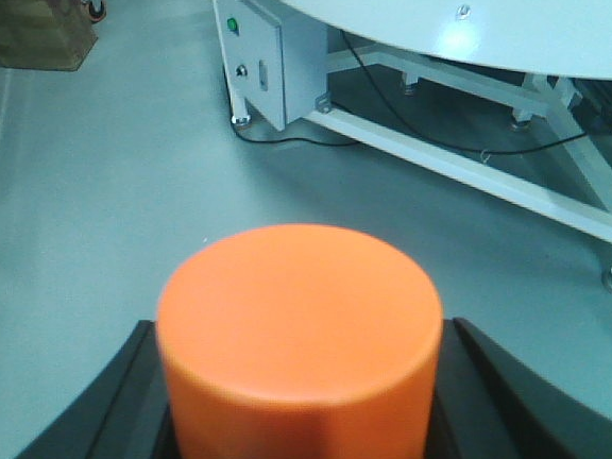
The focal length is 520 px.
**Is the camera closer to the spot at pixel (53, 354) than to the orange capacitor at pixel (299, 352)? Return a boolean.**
false

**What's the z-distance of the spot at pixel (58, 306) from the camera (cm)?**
122.9 centimeters, roughly.

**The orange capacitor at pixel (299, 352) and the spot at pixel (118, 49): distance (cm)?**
It's about 211.0 centimeters.

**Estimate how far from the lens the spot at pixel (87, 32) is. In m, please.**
About 1.869 meters from the camera.

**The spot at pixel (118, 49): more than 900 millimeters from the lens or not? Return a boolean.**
true

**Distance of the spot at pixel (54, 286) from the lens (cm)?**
Maybe 126.4 centimeters.

